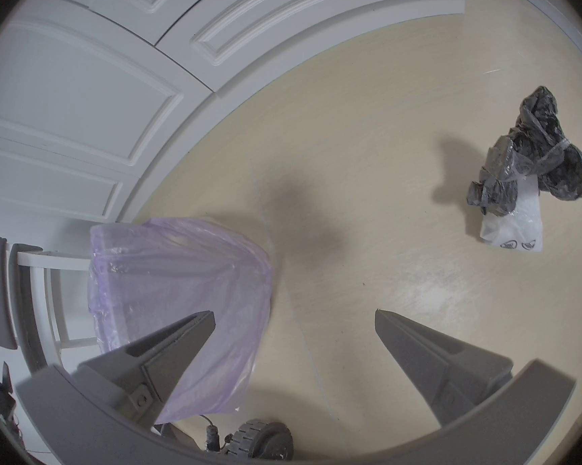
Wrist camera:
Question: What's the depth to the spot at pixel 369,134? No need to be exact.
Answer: 250 mm

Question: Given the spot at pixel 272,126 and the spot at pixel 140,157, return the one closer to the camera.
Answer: the spot at pixel 272,126

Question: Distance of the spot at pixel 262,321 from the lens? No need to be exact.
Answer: 298 mm

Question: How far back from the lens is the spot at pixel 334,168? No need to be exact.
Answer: 274 mm

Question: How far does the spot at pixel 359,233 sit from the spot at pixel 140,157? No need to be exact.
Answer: 632 mm

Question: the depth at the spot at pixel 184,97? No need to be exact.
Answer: 310 mm

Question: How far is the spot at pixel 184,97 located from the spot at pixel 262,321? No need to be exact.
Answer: 529 mm

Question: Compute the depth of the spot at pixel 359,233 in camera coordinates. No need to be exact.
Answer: 248 mm

